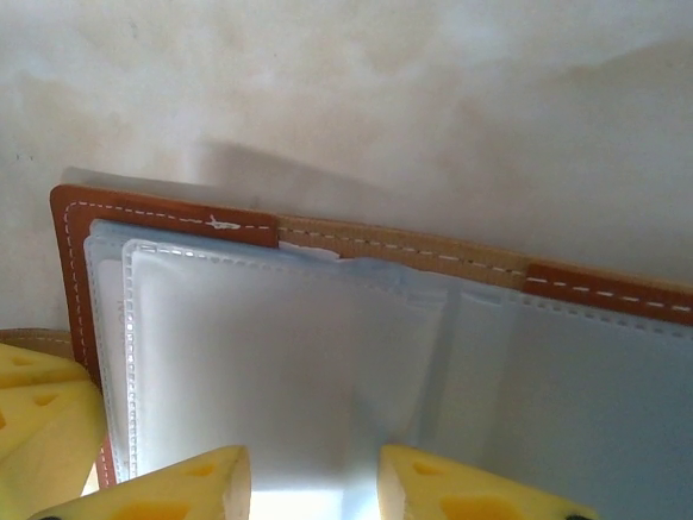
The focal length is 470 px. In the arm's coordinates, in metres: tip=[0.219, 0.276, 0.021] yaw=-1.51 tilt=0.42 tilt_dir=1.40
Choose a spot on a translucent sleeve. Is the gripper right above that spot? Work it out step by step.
Translucent sleeve: pixel (289, 345)
Spot straight below the gripper: (323, 453)
Gap right in the picture ≈ -0.008 m
Gap up in the picture ≈ 0.024 m
Picture right, in the arm's axes = (cos(yaw), sin(yaw)) = (cos(-1.51), sin(-1.51)) = (0.061, -0.998)
Picture up, in the arm's axes = (-sin(yaw), cos(yaw)) = (0.998, 0.061)
Move = gap right * picture right + gap up * picture up = -0.008 * (0.061, -0.998) + 0.024 * (0.998, 0.061) = (0.023, 0.009) m
New position = tip + move = (0.219, 0.276) + (0.023, 0.009) = (0.242, 0.285) m
Length of the move = sqrt(0.023^2 + 0.009^2) = 0.025 m
Lined up (within 0.02 m)? 0.025 >= 0.02, so no
